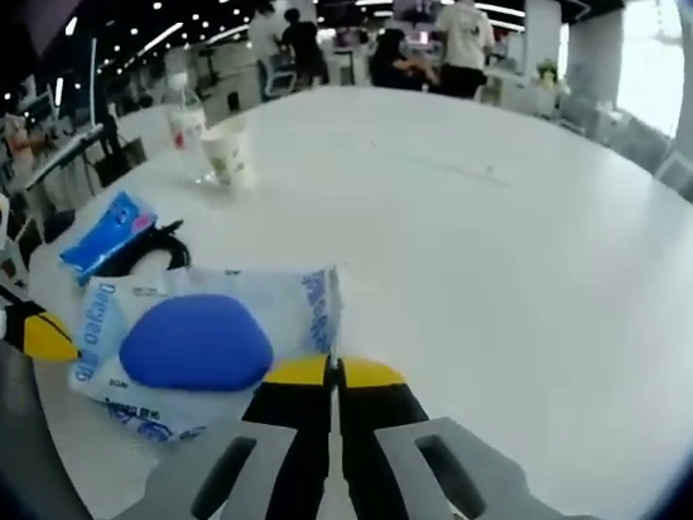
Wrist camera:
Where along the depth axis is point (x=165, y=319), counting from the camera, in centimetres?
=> 15.2 centimetres
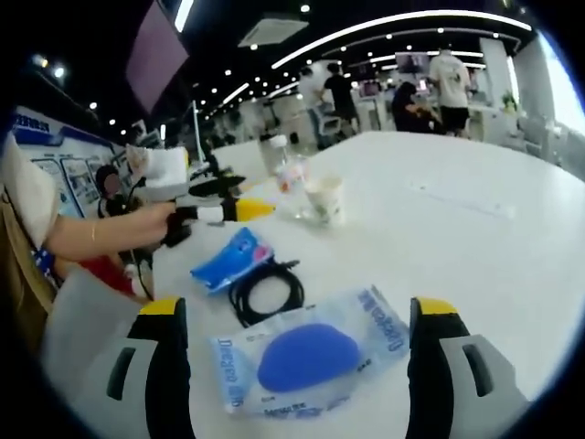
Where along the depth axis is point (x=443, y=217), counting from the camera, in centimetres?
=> 28.0 centimetres
